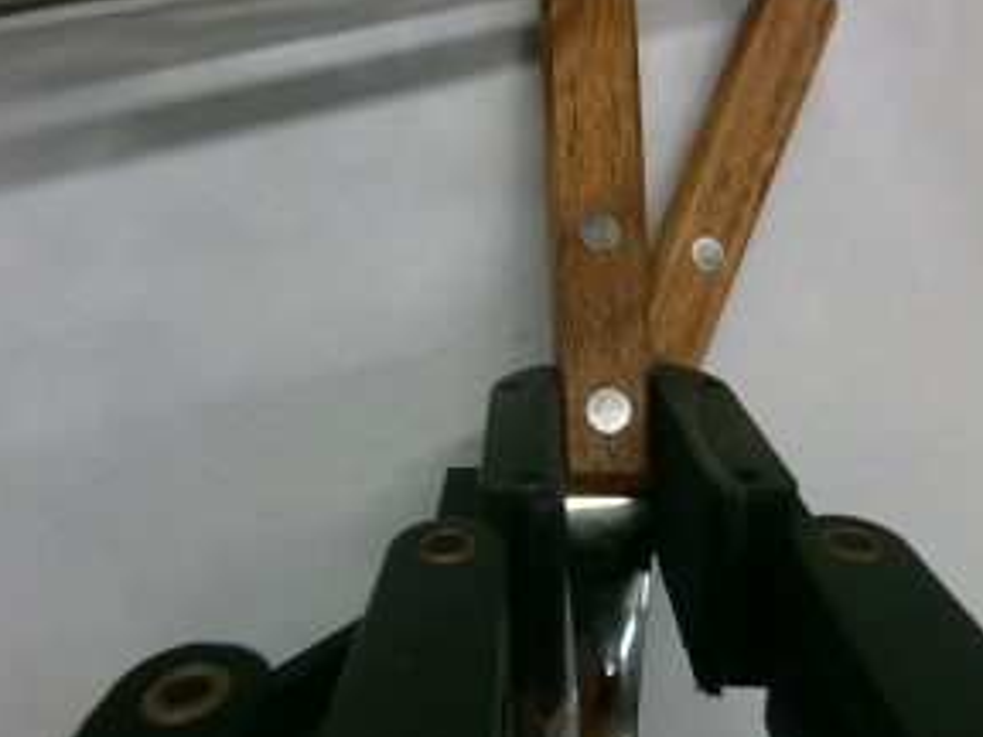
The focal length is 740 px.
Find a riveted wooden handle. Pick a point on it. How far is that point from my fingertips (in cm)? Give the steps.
Where the fingertips would meet: at (605, 425), depth ≈ 11.4 cm
Riveted wooden handle: at (786, 25), depth ≈ 12.5 cm
Forward = object depth − fingertip depth = 12.5 − 11.4 = 1.1 cm
Right of the fingertips ≈ 3.2 cm
Down from the fingertips ≈ -6.7 cm
Total distance = √(forward² + right² + down²) = √(1.1² + 3.2² + (-6.7)²) = 7.5 cm
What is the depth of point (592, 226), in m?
0.098
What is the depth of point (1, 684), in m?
0.092
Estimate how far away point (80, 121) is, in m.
0.108
